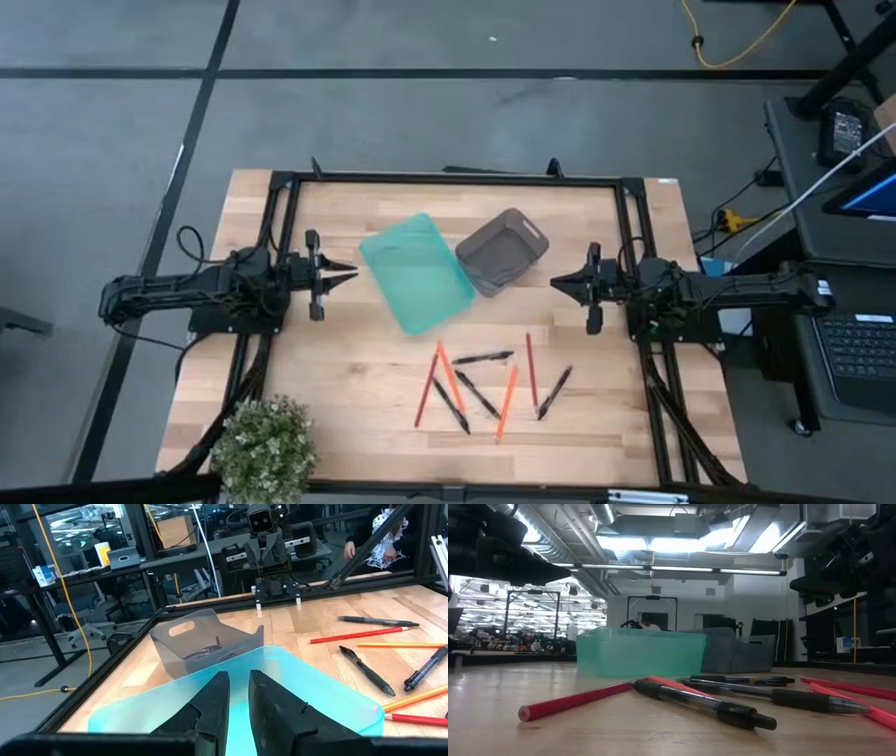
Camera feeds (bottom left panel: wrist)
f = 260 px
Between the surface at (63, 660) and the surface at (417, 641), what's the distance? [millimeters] Approx. 2925 millimeters.
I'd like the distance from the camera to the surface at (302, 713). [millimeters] Approx. 68 millimeters.
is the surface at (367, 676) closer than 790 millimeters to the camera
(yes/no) Yes.
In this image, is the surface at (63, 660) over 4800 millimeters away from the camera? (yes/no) No.
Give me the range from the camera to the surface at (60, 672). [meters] Approx. 2.550 meters.
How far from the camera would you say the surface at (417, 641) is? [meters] Approx. 0.437 meters.
